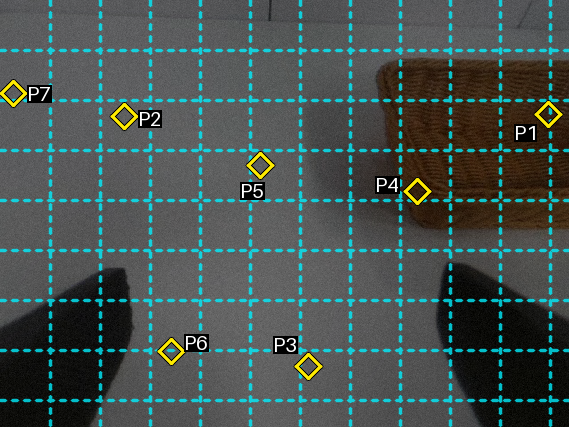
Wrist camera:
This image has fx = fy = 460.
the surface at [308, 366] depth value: 37 cm.
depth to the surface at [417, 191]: 40 cm.
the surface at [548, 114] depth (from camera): 55 cm.
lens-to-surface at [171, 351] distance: 37 cm.
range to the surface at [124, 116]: 53 cm.
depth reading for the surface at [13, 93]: 54 cm.
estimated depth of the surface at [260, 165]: 50 cm.
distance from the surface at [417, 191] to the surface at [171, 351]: 24 cm.
